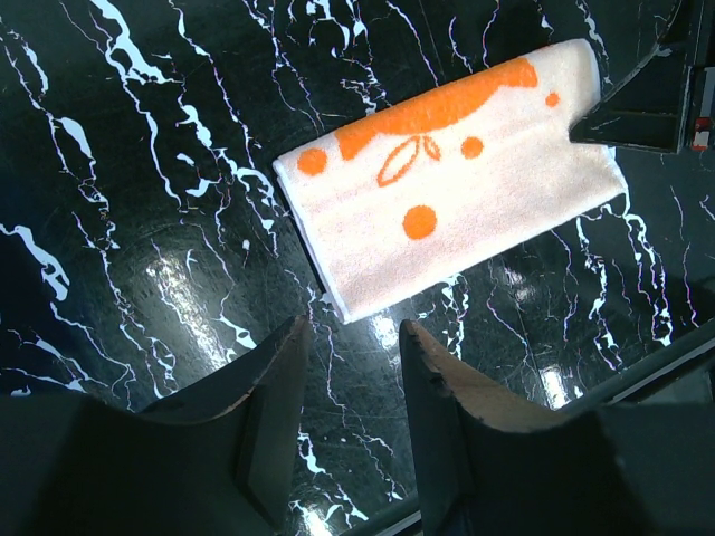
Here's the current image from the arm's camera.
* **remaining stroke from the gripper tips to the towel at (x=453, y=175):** 17.4 centimeters.
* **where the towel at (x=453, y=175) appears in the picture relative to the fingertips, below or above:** Above.
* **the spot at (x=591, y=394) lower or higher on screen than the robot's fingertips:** Lower.
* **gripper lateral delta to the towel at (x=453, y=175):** Right by 6.8 centimeters.
